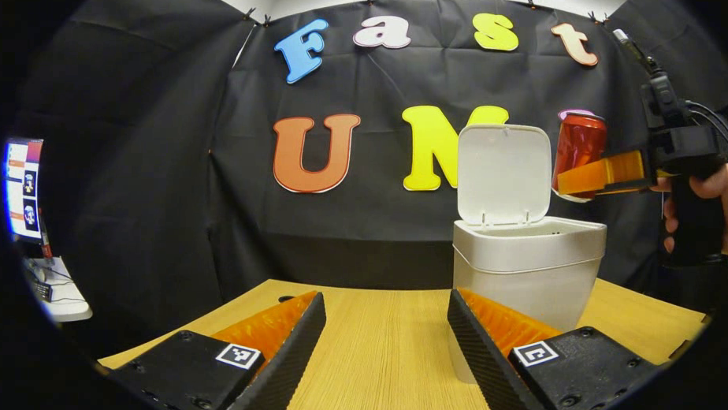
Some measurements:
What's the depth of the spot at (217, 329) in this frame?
39.0 cm.

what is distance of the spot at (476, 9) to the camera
64.9 cm.

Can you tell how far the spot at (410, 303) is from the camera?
58.1 cm.

